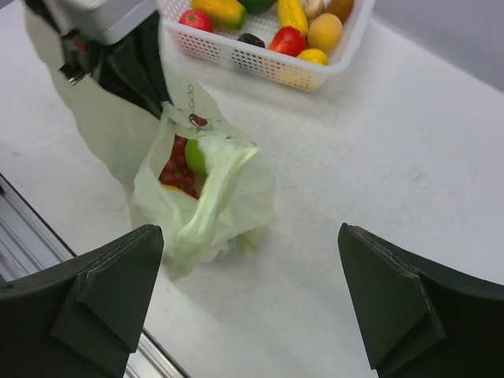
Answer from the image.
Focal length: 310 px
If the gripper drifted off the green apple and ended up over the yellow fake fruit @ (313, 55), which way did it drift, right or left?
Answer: right
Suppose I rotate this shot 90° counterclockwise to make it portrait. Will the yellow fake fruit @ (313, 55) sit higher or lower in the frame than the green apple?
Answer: higher
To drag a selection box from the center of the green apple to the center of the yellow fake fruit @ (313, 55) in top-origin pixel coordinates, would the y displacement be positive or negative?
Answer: negative
